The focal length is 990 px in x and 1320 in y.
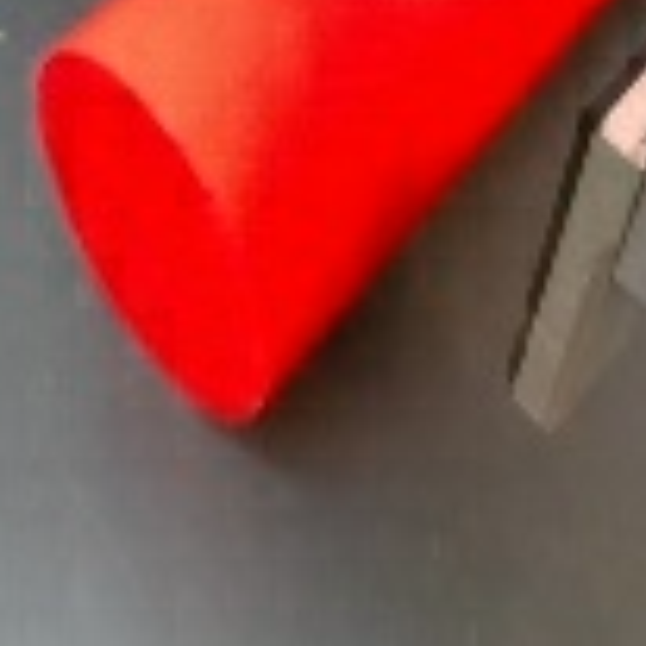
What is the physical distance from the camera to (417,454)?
0.16 meters

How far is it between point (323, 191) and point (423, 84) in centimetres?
2.2

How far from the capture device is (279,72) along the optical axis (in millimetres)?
131

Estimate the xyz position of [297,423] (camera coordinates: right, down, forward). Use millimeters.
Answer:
(-4, 12, 160)

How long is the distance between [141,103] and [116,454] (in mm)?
48

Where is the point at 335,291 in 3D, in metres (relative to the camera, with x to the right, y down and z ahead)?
(0.002, -0.003, 0.141)

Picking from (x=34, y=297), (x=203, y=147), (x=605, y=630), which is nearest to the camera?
(x=203, y=147)

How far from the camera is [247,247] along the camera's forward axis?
12.6cm

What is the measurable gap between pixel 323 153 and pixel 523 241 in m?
0.06

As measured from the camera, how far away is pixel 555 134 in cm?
19.2

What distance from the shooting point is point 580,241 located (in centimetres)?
11.3

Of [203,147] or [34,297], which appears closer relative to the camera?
[203,147]

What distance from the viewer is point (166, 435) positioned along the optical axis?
0.16 meters

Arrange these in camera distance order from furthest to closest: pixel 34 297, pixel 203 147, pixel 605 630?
pixel 34 297 > pixel 605 630 > pixel 203 147

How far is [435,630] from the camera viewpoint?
14.4 cm

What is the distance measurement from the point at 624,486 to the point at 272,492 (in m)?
0.06

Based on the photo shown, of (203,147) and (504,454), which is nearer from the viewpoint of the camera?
(203,147)

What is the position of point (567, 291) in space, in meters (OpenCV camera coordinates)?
(0.029, -0.003, 0.118)

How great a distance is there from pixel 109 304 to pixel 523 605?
0.252 ft

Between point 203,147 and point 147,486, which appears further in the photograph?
point 147,486

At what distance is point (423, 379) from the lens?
0.539 feet

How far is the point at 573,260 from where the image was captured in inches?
4.53

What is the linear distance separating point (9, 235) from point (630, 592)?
11.4cm
